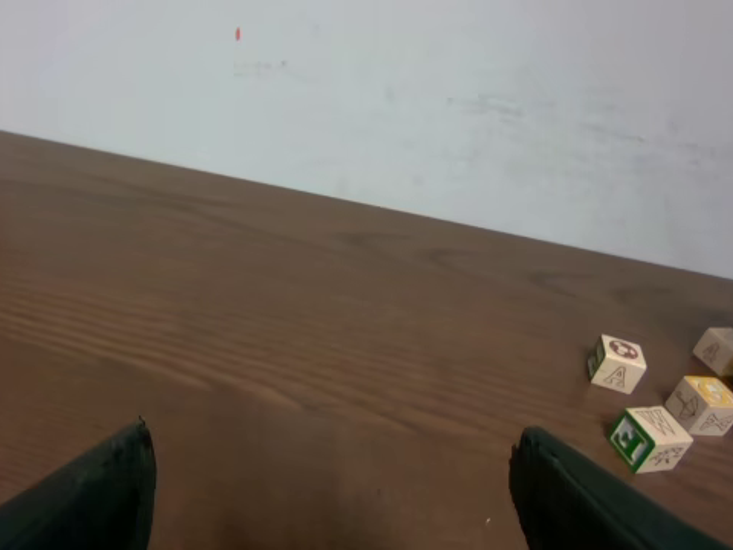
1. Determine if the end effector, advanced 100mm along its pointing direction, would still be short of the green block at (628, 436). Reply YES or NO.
YES
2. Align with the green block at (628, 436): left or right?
For the green block at (628, 436), it's right.
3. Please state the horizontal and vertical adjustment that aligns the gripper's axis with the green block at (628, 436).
Move the gripper 192mm to the right and 162mm down.
